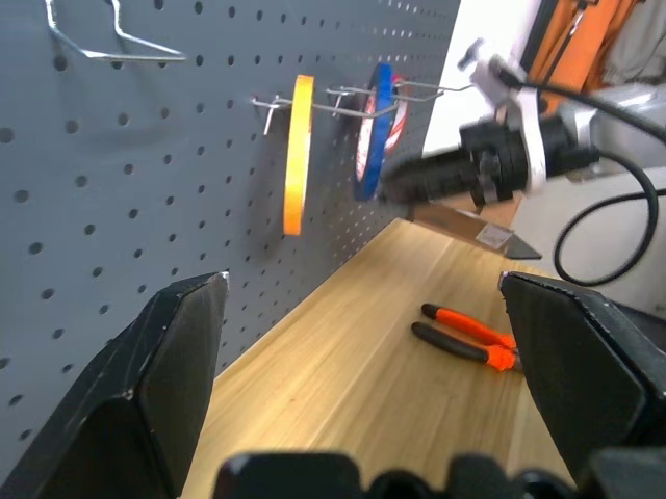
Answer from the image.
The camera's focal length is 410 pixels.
What's farther from the viewpoint: the point at (105,140) or the point at (405,184)?
the point at (405,184)

What's farther from the viewpoint: the point at (365,130) or the point at (394,347)?
the point at (394,347)

What's farther from the viewpoint: the point at (195,227) or the point at (265,361)?
the point at (265,361)

What's the camera depth reading for the point at (542,54) in m?
1.207 metres

distance from the point at (394,347) to the point at (195,227) in m?
0.242 metres

Compute the norm of the vector from the point at (405,184) to the point at (542,54). [m]
1.162 metres

